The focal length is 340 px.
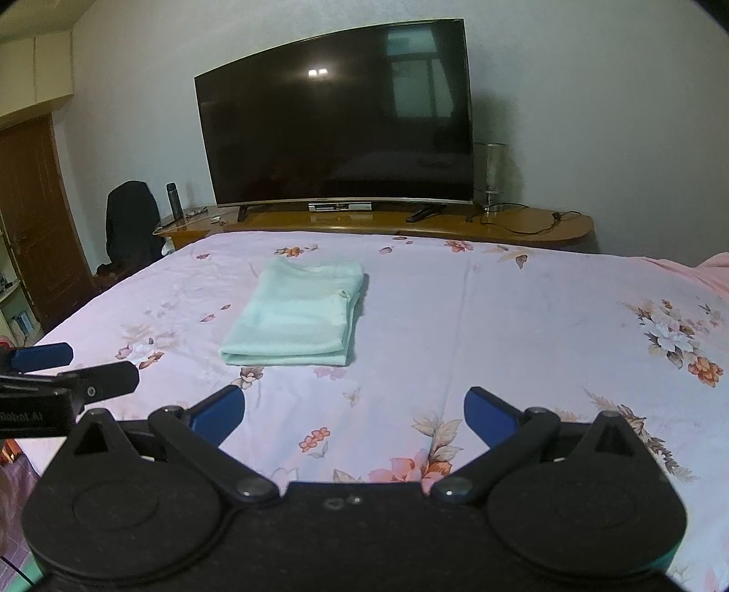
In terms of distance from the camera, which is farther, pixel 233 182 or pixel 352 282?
pixel 233 182

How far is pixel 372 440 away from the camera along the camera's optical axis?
35.2cm

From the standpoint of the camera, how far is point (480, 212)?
120.3 cm

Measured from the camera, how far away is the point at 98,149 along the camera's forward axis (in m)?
1.891

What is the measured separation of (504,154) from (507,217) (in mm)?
251

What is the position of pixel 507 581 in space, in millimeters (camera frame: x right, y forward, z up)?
(21, 34, -38)

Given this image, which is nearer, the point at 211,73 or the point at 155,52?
the point at 211,73

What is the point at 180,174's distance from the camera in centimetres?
179.9

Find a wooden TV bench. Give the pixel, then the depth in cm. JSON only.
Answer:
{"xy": [523, 225], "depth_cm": 108.0}

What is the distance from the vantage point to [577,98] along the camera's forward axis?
949mm

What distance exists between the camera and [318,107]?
1121 mm

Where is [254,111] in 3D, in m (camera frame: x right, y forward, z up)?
(-0.447, 1.197, 0.838)

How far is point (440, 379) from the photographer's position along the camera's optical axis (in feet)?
1.385

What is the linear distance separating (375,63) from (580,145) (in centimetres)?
86.0

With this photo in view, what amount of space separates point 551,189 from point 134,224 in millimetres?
2496

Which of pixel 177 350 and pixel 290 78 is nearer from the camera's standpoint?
pixel 177 350

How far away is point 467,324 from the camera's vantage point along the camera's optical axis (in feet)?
1.690

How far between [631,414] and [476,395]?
1.205 ft
